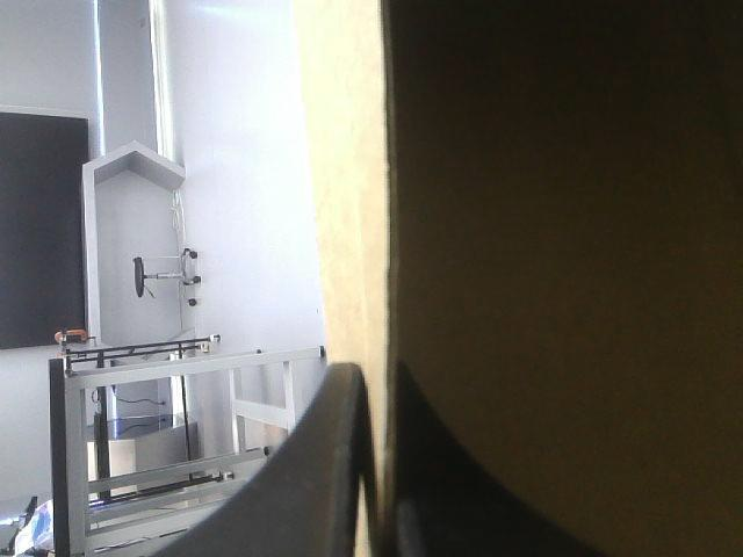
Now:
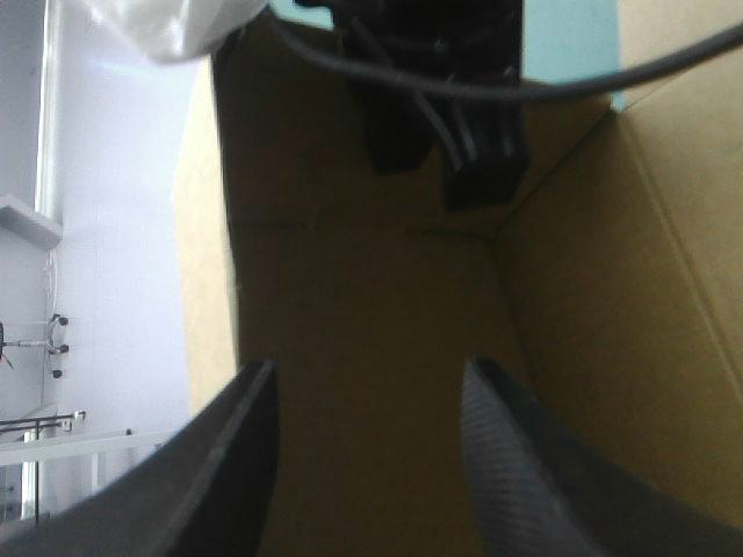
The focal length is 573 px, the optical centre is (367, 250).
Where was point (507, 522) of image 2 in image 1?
on the gripper
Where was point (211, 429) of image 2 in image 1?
on the gripper
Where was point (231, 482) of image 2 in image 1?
on the gripper
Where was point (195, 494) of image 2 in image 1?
on the gripper
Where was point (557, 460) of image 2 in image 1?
on the gripper
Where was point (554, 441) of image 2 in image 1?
on the gripper
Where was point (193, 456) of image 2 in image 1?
on the gripper
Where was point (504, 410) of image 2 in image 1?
on the gripper
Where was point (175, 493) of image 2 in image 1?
on the gripper
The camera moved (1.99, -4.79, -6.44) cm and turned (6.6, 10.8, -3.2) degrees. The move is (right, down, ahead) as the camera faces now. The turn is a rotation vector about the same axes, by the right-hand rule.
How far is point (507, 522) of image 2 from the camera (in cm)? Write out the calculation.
Match in image 1: it moves with the camera, so can't triangulate
Depth ≈ 8.8 cm
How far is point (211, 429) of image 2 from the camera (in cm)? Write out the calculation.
Match in image 1: it moves with the camera, so can't triangulate
Depth ≈ 8.8 cm
